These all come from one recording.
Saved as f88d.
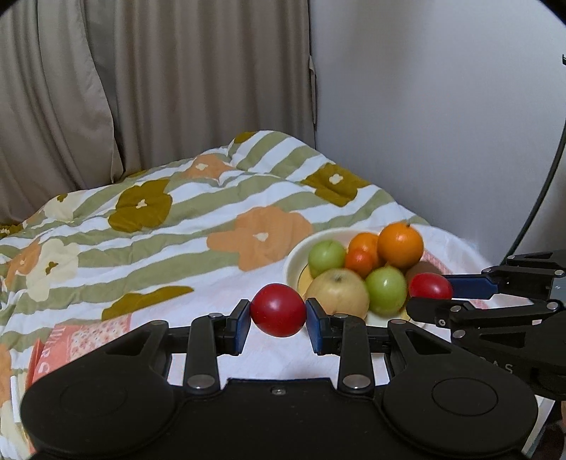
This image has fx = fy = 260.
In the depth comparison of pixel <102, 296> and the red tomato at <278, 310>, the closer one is the red tomato at <278, 310>.
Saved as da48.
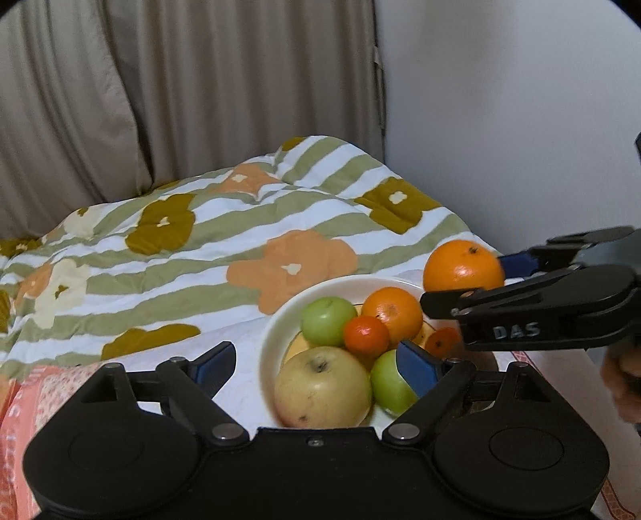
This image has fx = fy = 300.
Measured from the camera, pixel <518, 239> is 74.9 cm away.
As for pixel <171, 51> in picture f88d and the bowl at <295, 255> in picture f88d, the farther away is pixel <171, 51> in picture f88d.
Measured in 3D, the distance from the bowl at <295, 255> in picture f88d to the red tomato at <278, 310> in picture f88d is 22.1 cm.
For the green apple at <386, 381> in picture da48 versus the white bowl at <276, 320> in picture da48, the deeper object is the white bowl.
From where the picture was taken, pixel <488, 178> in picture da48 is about 79.1 cm away.
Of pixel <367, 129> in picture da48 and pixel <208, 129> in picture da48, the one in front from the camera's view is pixel <208, 129> in picture da48.
